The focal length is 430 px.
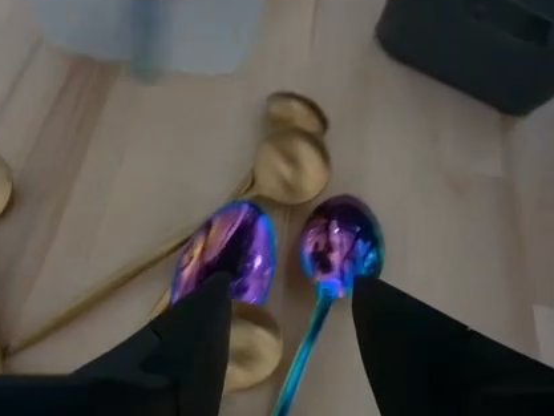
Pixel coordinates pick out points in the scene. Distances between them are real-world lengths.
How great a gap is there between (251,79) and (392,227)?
0.408ft

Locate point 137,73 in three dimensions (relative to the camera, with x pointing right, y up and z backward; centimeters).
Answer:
(-8.3, 7.9, -25.4)

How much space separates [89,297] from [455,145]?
232mm

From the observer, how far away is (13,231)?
198 millimetres

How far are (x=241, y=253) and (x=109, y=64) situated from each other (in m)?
0.15

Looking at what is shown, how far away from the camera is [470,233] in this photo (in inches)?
9.92

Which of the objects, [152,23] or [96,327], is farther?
[152,23]

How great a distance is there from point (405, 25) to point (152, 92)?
0.16 meters

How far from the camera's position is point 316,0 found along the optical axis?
316 mm

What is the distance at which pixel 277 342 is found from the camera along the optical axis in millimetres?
187

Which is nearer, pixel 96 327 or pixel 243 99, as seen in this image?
pixel 96 327

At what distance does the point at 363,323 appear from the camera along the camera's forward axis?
98 millimetres

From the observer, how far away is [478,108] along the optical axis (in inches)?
11.81

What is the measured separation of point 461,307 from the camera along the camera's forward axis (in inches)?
9.04

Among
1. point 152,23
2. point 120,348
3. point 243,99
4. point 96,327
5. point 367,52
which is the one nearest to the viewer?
point 120,348

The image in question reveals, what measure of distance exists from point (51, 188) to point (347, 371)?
17.1 cm

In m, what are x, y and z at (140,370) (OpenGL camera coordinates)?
(-0.019, -0.023, -0.059)

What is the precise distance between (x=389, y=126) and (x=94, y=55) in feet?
0.61

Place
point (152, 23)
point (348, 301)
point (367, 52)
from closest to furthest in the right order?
point (348, 301)
point (152, 23)
point (367, 52)

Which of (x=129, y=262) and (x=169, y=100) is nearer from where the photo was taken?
(x=129, y=262)

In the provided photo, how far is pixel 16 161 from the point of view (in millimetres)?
214

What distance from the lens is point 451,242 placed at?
24.6 centimetres

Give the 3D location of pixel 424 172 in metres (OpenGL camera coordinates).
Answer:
(0.089, 0.022, -0.265)
